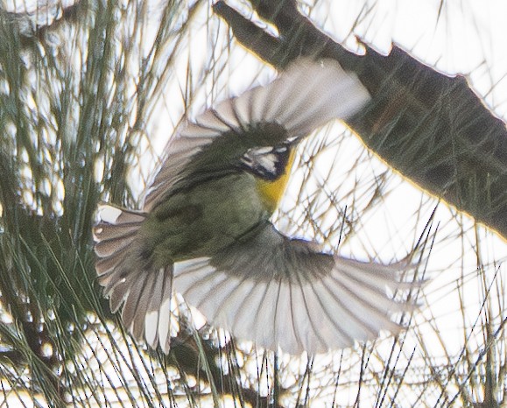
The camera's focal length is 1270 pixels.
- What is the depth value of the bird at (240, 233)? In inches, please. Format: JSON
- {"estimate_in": 17.1}
